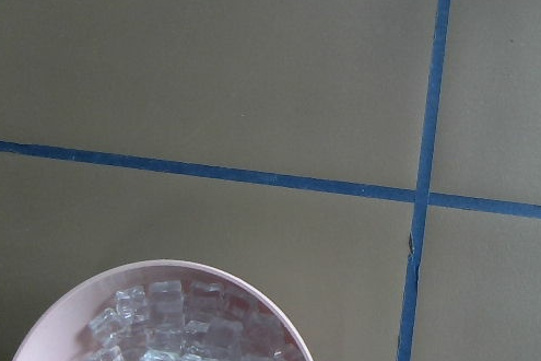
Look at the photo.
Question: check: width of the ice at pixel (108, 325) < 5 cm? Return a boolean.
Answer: True

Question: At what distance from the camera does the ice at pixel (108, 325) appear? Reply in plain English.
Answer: The ice at pixel (108, 325) has a depth from the camera of 34.9 cm.

